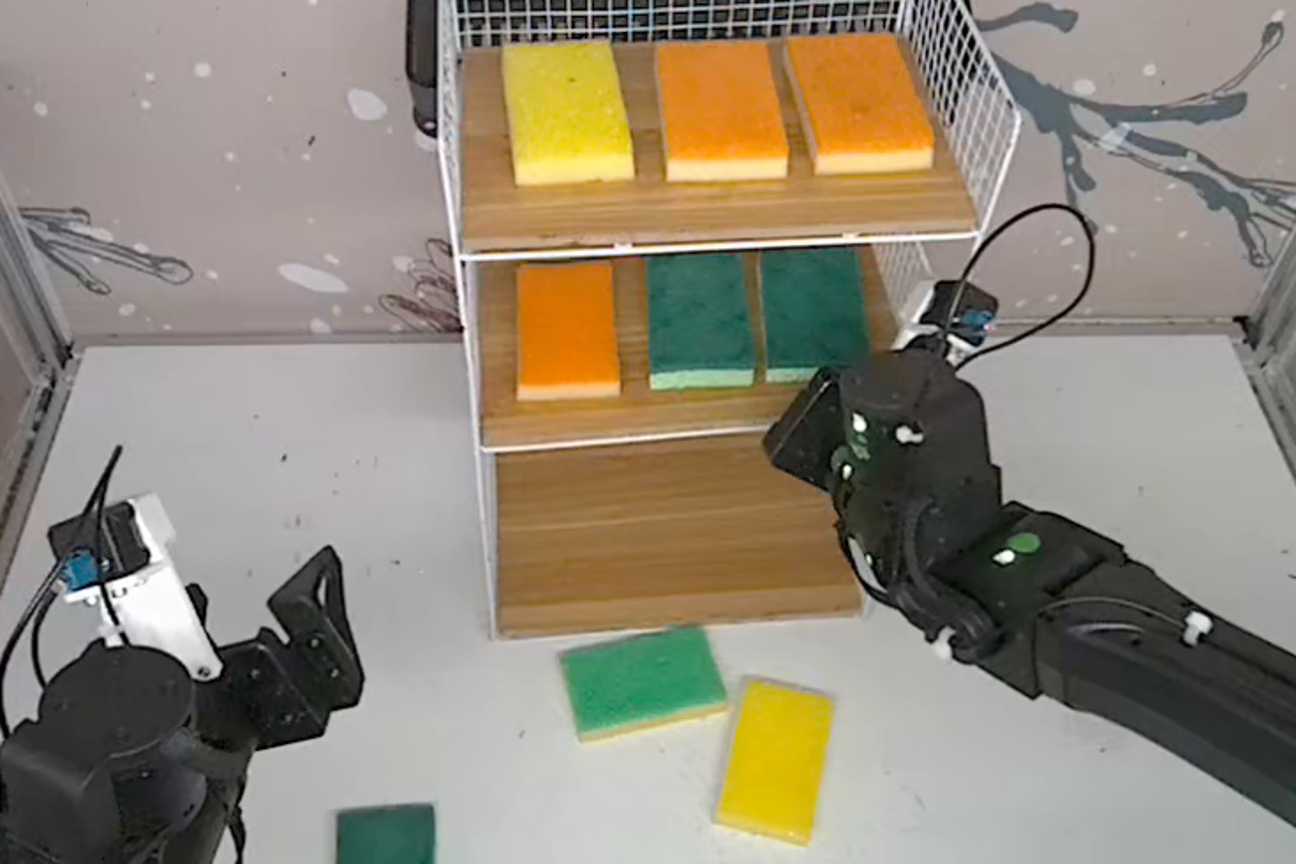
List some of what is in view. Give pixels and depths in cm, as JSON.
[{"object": "dark green sponge", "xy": [383, 863], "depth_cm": 88.7}]
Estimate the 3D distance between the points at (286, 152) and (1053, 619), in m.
0.797
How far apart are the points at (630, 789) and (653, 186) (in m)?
0.458
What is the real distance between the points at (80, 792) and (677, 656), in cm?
58.8
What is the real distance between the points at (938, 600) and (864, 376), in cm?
11.7
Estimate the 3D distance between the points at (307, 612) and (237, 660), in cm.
3.9
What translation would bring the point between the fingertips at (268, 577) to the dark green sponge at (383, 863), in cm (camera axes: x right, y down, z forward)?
3.0, 21.7, 19.4
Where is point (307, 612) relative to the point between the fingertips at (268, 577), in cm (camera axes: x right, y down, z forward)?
4.1, 0.8, -8.7
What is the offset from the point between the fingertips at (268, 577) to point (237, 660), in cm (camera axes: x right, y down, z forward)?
1.2, 2.7, -10.4
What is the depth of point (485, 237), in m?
0.715
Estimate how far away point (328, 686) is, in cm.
62.6
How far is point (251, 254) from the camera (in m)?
1.215
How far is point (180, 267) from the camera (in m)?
1.220
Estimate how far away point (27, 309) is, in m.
1.210
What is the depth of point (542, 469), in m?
1.110
